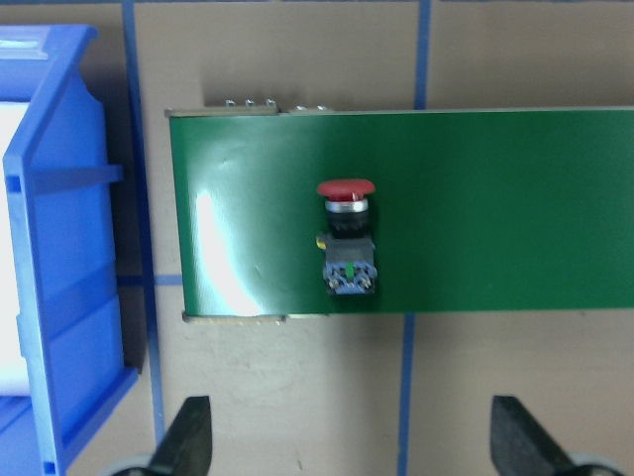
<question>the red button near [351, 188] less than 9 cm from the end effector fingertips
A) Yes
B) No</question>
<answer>B</answer>
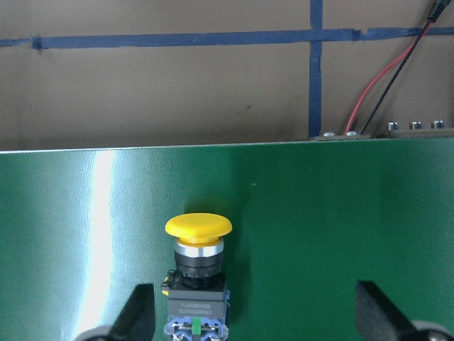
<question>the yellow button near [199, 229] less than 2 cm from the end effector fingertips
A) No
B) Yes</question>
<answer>A</answer>
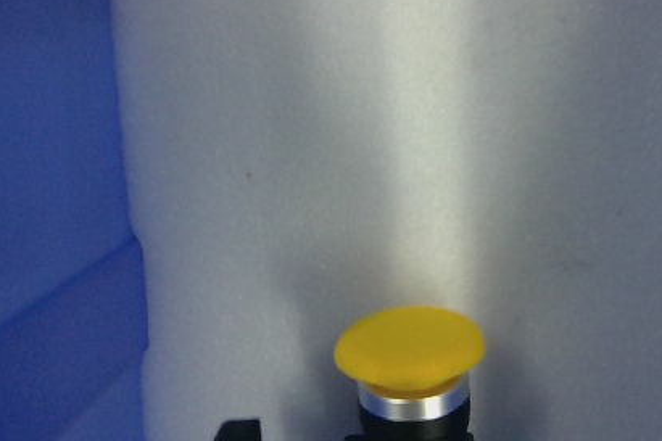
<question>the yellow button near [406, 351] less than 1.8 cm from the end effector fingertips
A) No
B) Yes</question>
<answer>A</answer>
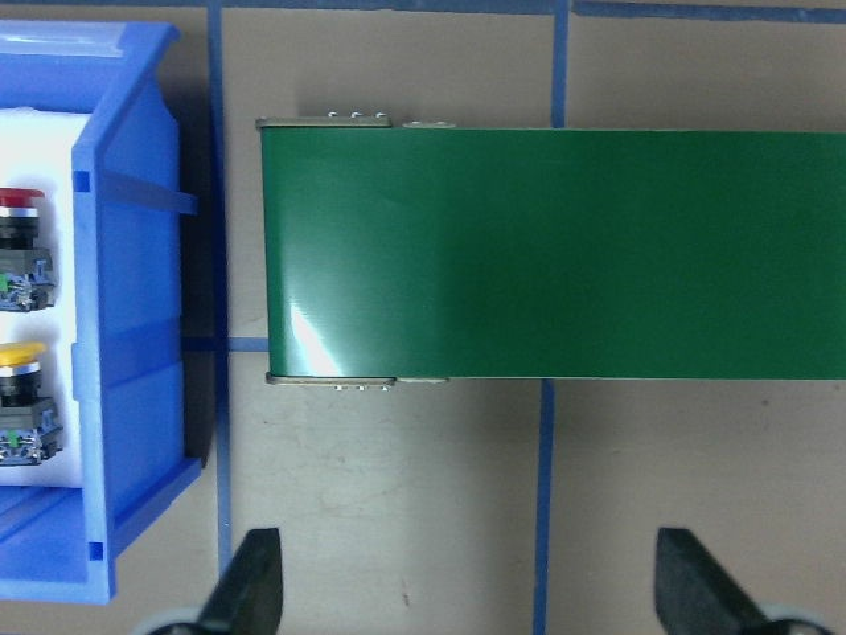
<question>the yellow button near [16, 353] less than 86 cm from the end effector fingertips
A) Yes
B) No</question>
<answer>A</answer>
